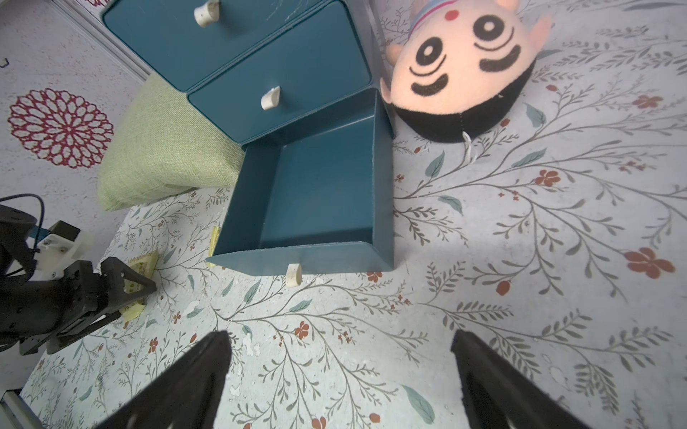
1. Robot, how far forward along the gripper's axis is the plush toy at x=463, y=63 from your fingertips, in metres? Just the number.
0.154
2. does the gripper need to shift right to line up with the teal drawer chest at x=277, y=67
No
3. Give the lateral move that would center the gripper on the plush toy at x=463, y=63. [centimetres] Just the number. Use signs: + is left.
-9.5
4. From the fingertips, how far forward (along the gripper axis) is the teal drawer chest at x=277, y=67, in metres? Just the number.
0.191
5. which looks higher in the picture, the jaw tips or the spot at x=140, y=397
The jaw tips
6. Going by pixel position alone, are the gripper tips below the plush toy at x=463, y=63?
Yes
